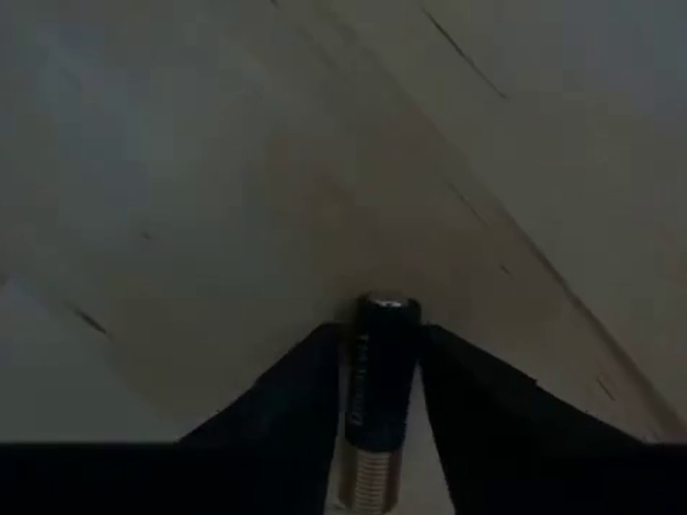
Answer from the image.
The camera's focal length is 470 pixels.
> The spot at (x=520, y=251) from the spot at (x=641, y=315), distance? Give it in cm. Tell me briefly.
Estimated: 3.5 cm.
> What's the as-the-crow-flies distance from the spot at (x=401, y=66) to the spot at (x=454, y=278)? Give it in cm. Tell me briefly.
4.8 cm
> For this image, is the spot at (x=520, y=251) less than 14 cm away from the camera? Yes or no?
Yes
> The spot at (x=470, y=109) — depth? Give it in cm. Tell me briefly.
The spot at (x=470, y=109) sits about 10.1 cm away.
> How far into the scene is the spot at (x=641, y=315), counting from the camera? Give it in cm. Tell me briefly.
Around 11.2 cm.
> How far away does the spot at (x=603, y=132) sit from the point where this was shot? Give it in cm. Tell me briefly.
Depth: 10.3 cm.
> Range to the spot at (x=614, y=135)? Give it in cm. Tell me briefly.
10.4 cm.
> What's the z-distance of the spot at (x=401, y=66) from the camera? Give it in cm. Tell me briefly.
9.9 cm from the camera.
